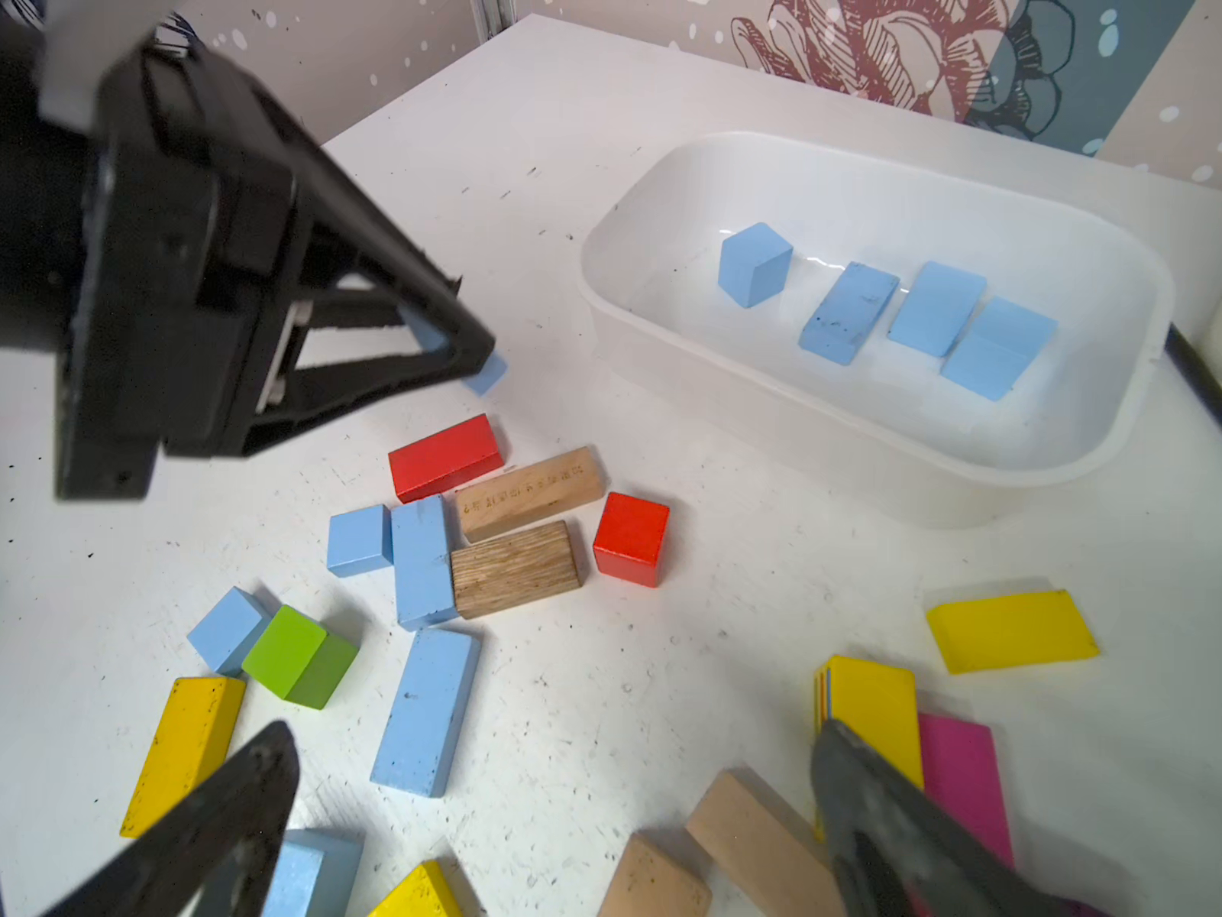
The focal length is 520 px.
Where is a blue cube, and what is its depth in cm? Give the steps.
Pixel: (754, 250)
Opposite edges: (728, 238), (781, 291)
Span in the image = sqrt((781 - 728)^2 + (291 - 238)^2) = 75 px
Real span ≈ 4.6 cm
Depth = focal length * real span / span in the image = 520 * 4.6 / 75 = 31.9 cm
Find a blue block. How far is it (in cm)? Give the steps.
Pixel: (418, 743)
Opposite edges: (394, 701), (462, 719)
Span in the image = sqrt((462 - 394)^2 + (719 - 701)^2) = 70 px
Real span ≈ 3.1 cm
Depth = focal length * real span / span in the image = 520 * 3.1 / 70 = 23.0 cm
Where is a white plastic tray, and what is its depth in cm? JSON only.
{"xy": [1065, 418], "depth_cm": 23.3}
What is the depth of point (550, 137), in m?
0.472
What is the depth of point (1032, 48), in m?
0.360
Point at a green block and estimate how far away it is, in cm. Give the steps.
Pixel: (296, 660)
Opposite edges: (261, 636), (338, 684)
Span in the image = sqrt((338 - 261)^2 + (684 - 636)^2) = 91 px
Real span ≈ 4.1 cm
Depth = focal length * real span / span in the image = 520 * 4.1 / 91 = 23.4 cm
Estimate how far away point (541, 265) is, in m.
0.382
